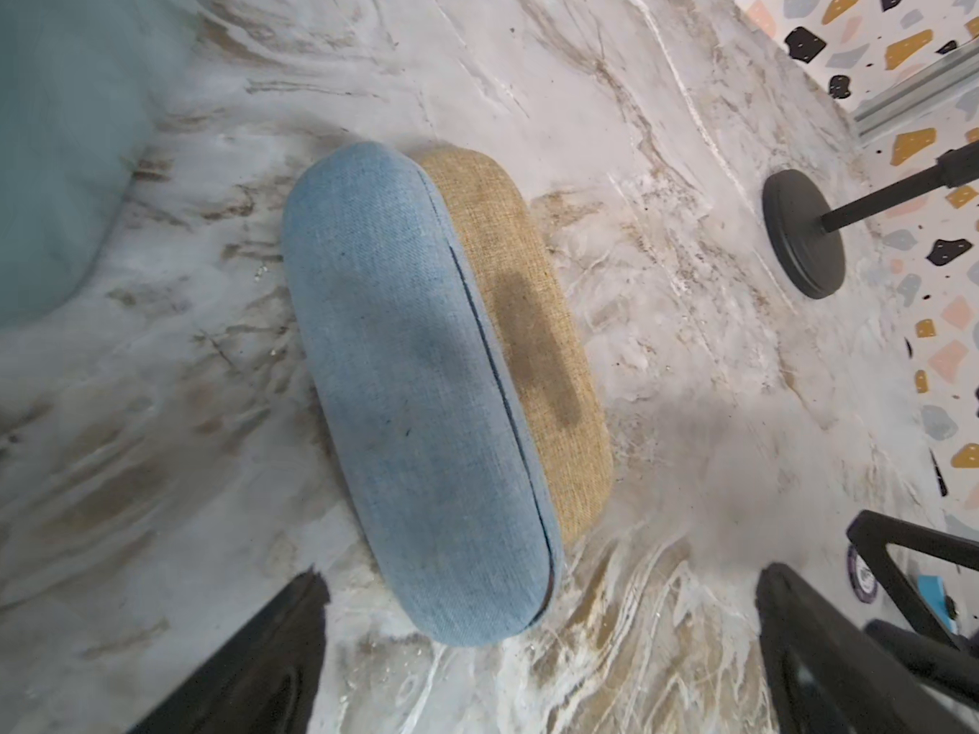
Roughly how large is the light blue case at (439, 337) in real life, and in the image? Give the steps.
True size ~ 15.2 cm
Endpoints: (381, 144), (527, 627)
Size in pixels = sqrt((527 - 381)**2 + (627 - 144)**2) = 505 px
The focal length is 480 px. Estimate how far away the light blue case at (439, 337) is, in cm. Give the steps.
Distance = focal length * true size / size in pixels = 480 * 15.2 / 505 = 14.4 cm
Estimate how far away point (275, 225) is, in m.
0.180
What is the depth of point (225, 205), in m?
0.172
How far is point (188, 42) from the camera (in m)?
0.178
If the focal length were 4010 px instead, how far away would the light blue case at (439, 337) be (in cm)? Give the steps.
Distance = focal length * true size / size in pixels = 4010 * 15.2 / 505 = 120.7 cm
